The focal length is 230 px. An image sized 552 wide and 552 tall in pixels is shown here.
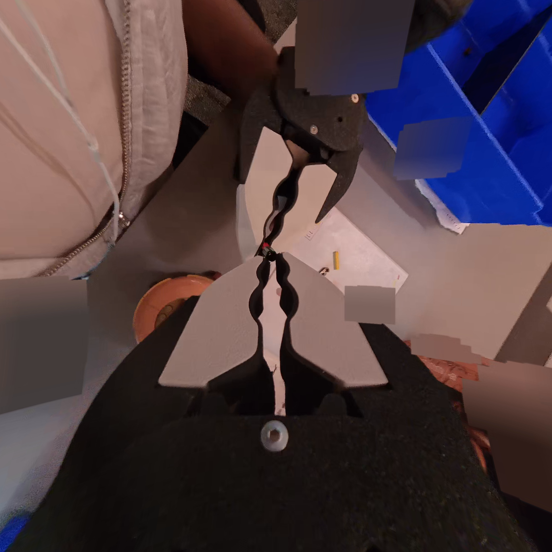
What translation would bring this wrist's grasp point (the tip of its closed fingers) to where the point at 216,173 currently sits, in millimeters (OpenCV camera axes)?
(-63, -100, 108)

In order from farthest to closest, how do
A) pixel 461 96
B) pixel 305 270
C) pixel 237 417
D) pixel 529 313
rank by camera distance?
pixel 529 313
pixel 461 96
pixel 305 270
pixel 237 417

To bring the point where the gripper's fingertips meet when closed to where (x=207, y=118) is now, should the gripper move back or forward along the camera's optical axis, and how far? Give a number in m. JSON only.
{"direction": "forward", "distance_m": 0.732}

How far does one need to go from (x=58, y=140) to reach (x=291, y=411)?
1.084 feet

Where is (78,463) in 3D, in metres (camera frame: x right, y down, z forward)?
(-0.041, 0.039, 0.048)

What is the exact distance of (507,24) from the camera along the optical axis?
0.283 meters

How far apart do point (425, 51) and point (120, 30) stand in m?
0.223

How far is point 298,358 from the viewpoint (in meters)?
0.070

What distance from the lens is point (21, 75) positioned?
0.315 ft

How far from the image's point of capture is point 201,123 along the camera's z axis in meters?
0.337

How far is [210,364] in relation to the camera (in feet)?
0.223

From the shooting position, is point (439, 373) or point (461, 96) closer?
point (461, 96)

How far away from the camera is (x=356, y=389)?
0.205 feet

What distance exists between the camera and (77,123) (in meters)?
0.122

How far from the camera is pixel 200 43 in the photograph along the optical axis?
0.221 meters

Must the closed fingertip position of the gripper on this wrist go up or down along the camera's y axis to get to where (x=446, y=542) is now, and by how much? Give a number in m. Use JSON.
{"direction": "down", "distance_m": 0.053}

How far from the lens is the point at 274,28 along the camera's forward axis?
35.84 inches

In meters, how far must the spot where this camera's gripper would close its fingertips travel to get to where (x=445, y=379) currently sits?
0.266

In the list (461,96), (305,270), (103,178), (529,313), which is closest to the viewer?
(305,270)

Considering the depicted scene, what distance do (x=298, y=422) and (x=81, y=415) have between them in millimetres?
296

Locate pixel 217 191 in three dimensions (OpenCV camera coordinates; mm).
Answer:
(-64, -93, 253)

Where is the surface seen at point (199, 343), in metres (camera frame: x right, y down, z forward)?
(-0.024, 0.022, 0.074)

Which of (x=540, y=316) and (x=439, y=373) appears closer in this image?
(x=439, y=373)

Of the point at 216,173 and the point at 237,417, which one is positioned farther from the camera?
the point at 216,173

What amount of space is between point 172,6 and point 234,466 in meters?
0.223

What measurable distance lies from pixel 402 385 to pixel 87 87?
0.197 m

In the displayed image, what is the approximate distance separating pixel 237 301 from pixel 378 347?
0.172ft
